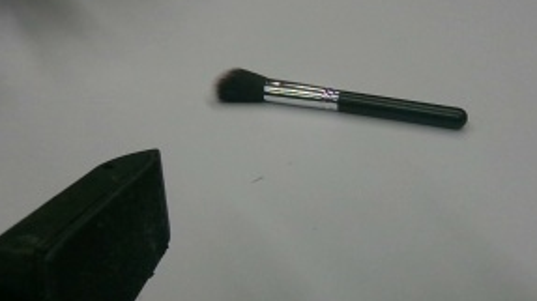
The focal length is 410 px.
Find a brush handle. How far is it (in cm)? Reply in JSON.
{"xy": [406, 111], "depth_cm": 23.4}
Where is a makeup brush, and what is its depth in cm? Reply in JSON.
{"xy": [246, 86], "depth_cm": 24.6}
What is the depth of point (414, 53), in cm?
28.7
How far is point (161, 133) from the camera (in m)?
0.23
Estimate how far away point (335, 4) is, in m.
0.34
